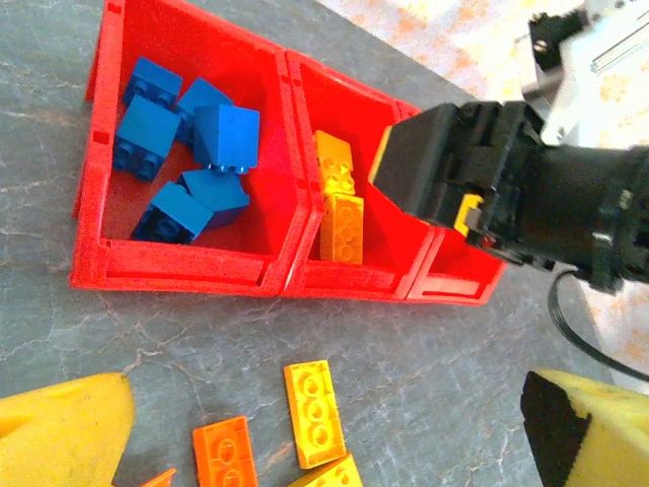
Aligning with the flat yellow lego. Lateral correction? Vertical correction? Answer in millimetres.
5 mm to the left, 147 mm down

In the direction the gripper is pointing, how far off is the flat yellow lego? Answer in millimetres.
approximately 124 mm

